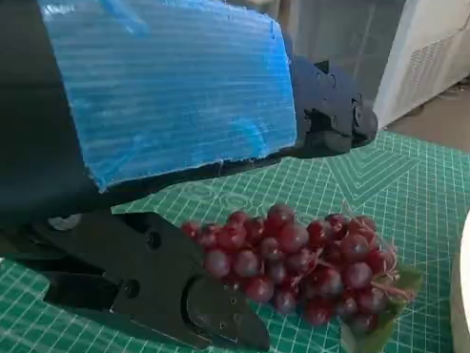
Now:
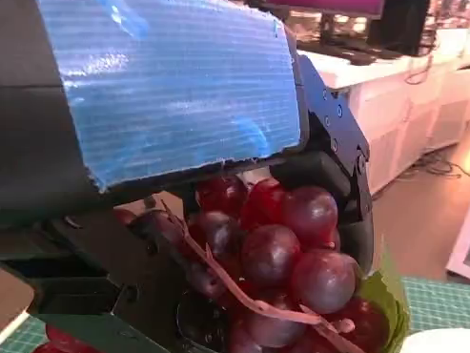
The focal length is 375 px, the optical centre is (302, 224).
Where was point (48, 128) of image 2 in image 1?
on the gripper
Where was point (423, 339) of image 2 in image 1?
out of view
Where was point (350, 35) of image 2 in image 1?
out of view
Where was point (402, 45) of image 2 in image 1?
out of view
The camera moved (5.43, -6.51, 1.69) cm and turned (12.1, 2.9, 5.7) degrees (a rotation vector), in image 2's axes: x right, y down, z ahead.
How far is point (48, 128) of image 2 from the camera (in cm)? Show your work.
Same point in image 1: it moves with the camera, so can't triangulate
Depth ≈ 4.6 cm
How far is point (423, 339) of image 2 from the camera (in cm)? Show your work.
Same point in image 1: out of view, so can't triangulate
Depth ≈ 27.5 cm
